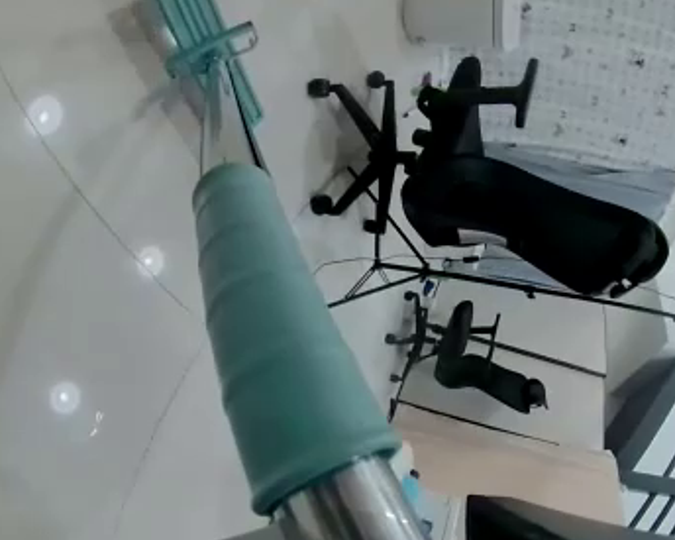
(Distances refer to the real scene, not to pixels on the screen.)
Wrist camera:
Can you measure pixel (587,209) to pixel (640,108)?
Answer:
168.6 centimeters
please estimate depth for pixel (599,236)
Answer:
58.7 centimeters
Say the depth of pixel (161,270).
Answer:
64.7 centimeters
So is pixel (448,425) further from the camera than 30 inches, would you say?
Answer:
Yes
